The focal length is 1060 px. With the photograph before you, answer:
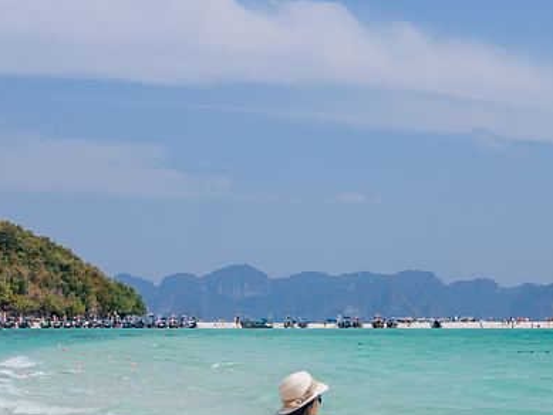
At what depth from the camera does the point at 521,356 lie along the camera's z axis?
47.8m

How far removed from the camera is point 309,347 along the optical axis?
2338 inches

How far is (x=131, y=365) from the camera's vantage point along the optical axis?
36.8m

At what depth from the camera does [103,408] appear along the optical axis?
21.6 m

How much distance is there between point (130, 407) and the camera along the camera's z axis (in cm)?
2161

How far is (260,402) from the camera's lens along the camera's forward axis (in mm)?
22548

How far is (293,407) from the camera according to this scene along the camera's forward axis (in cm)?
598
